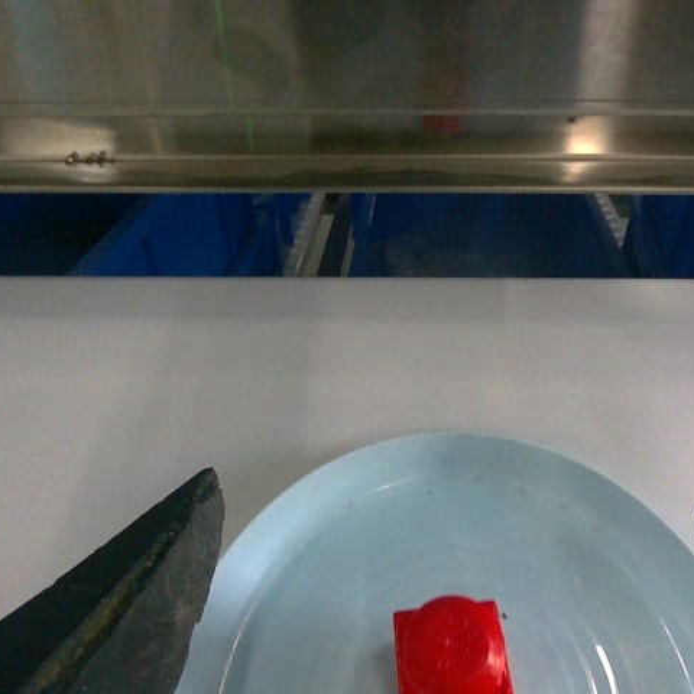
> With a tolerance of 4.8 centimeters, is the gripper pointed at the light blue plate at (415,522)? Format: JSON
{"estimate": false}
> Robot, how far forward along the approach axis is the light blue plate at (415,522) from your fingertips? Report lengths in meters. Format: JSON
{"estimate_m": 0.085}
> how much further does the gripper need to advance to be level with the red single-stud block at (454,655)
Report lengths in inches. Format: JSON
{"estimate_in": 0.4}
